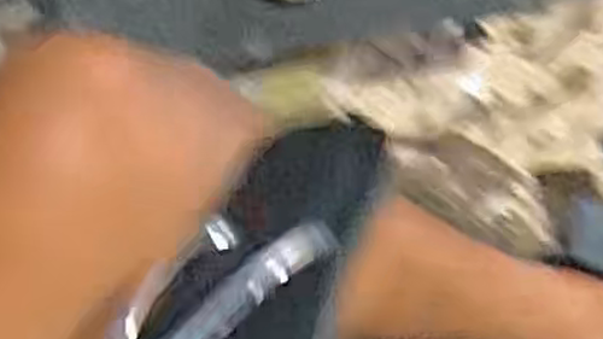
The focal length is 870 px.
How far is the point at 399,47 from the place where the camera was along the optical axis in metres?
0.855

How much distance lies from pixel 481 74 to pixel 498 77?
17 millimetres

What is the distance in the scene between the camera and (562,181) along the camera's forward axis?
75.7 centimetres

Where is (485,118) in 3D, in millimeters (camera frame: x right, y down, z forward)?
(173, -48, 804)

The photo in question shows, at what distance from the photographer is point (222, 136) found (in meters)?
0.391

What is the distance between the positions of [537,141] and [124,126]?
508 millimetres

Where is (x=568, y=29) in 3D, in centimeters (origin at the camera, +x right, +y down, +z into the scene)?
(26.9, -14.1, 85.0)

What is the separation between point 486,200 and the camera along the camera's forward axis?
75.0 centimetres

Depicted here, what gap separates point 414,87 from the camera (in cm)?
84.1

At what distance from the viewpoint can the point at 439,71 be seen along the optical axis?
839mm

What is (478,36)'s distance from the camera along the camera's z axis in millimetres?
842

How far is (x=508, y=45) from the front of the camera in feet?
2.757

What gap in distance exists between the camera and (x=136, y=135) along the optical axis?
370mm

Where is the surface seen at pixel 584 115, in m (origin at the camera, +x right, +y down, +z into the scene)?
(0.267, -0.051, 0.799)
